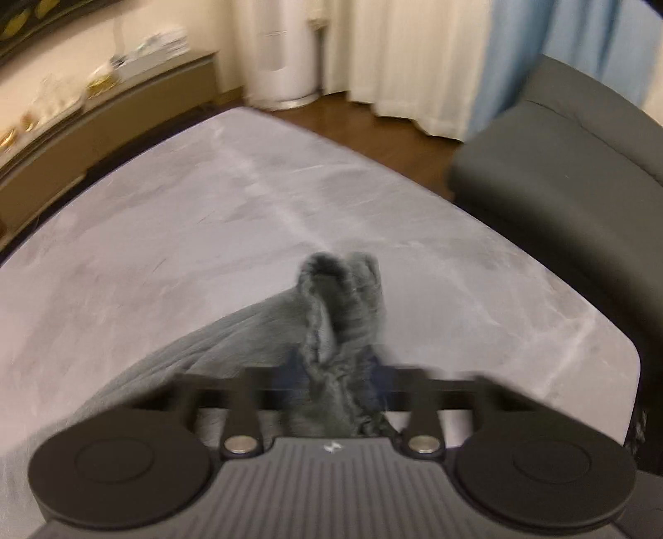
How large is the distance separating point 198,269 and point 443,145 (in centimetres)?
151.8

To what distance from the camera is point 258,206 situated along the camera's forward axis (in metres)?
0.322

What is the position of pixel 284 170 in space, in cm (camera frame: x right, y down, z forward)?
(-6.3, -14.3, 37.3)

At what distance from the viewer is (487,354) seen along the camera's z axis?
0.223m

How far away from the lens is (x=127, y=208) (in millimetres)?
298

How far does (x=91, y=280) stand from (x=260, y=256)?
17.2cm

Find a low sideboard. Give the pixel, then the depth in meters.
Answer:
[104, 120], 0.846 meters

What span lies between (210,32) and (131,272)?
5.339ft

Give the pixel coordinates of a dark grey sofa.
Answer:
(572, 174)

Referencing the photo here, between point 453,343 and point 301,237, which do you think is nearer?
point 453,343

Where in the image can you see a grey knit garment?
(249, 328)

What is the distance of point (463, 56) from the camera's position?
0.929m

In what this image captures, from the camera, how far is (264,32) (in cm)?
107.2

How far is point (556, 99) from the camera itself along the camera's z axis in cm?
78.9

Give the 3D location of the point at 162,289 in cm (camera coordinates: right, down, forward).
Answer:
(-14.8, 0.6, 23.8)

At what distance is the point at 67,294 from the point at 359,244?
29.3 centimetres

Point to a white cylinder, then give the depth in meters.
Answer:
(282, 54), 1.173 meters

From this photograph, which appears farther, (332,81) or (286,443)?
(332,81)

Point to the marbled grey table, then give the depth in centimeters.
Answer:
[207, 207], 31.2 centimeters

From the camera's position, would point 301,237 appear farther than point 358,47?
No

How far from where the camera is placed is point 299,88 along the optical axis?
136.7 cm

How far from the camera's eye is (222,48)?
123.9 centimetres
